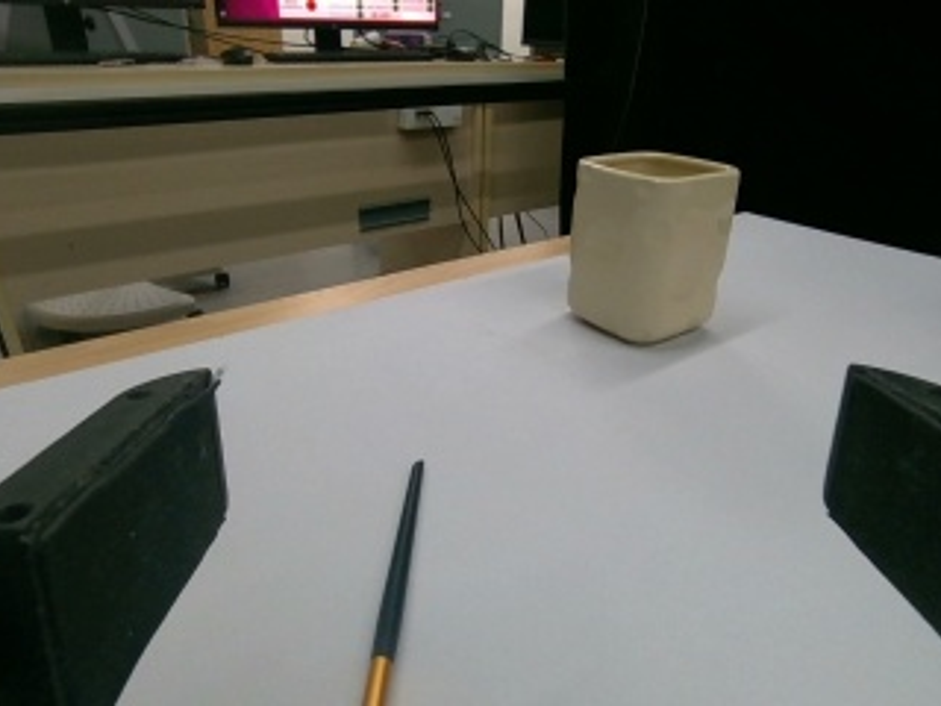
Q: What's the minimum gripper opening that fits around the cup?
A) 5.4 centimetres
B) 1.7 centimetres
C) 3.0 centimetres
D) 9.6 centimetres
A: D
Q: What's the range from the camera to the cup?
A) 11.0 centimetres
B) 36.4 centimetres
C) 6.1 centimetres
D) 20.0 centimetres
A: B
